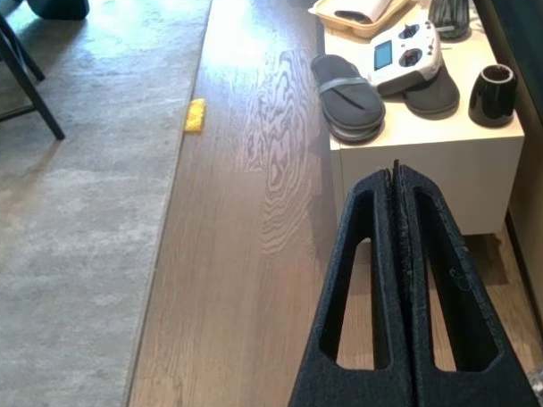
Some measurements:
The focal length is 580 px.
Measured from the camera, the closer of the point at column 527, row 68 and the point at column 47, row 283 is the point at column 527, row 68.
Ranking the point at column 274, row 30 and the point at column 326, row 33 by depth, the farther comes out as the point at column 274, row 30.
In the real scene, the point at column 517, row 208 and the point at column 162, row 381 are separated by 3.0 feet, point to point.
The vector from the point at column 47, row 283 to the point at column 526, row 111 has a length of 4.0 feet.
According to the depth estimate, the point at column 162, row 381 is 4.2 feet from the camera.
